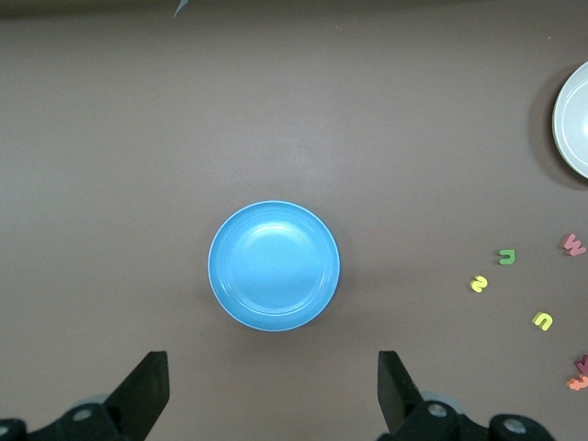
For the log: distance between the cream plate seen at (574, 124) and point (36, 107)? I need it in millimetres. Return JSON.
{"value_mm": 830}
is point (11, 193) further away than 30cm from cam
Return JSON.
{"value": true}
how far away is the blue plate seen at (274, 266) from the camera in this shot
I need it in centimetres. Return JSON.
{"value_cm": 55.2}
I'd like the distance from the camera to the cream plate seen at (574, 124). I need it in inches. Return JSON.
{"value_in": 21.3}
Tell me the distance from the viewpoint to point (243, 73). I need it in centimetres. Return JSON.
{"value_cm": 54.5}
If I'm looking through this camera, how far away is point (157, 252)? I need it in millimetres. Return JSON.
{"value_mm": 557}
